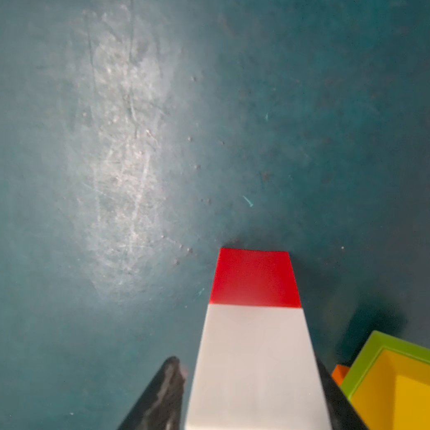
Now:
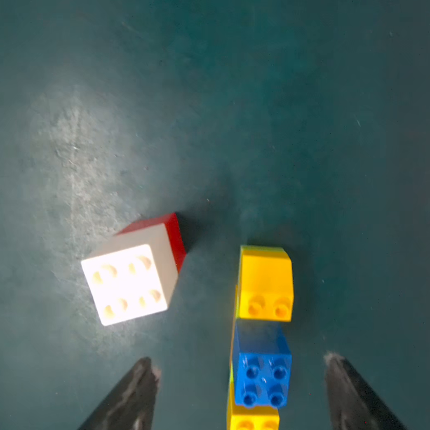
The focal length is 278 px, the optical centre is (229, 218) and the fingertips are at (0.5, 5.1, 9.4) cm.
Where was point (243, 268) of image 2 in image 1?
[395, 396]
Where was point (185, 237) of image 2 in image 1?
[299, 287]
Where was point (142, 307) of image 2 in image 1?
out of view
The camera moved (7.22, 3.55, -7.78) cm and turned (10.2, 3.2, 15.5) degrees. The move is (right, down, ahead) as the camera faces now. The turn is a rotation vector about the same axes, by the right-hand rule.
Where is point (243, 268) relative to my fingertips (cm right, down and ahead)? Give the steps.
Same point in image 1: (395, 396)
Lens distortion: small
Corrected for the turn = (395, 396) rotated by (-10.2, -3.2, -15.5) degrees = (445, 409)
Parallax in x = 445 − 243 = 202 px
Pixels from centre = 445 − 229 = 216 px
Depth = (focal length × move right − pixels from centre × move ahead) / parallax = (278 × 7.22 − 216 × (-7.78)) / 202 = (2007.16 − (-1680.48)) / 202 = 3687.64 / 202 = 18.3 cm
Right of the camera ≈ 0.9 cm
Down from the camera ≈ 3.1 cm
From the fingertips = (right, down, depth) − fingertips = (0.9, 3.1, 18.3) − (0.5, 5.1, 9.4) = (0.4, -2.0, 8.9) cm
Between the fingers? no
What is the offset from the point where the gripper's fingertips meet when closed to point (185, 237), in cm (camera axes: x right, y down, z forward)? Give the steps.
Same point in image 1: (299, 287)
Lens distortion: small
Corrected for the turn = (299, 287) rotated by (-10.2, -3.2, -15.5) degrees = (310, 320)
Parallax in x = 310 − 185 = 125 px
Pixels from centre = 310 − 229 = 81 px
Depth = (focal length × move right − pixels from centre × move ahead) / parallax = (278 × 7.22 − 81 × (-7.78)) / 125 = (2007.16 − (-630.18)) / 125 = 2637.34 / 125 = 21.1 cm
Right of the camera ≈ -3.4 cm
Down from the camera ≈ 1.3 cm
From the fingertips = (right, down, depth) − fingertips = (-3.4, 1.3, 21.1) − (0.5, 5.1, 9.4) = (-3.9, -3.8, 11.7) cm
Between the fingers? no
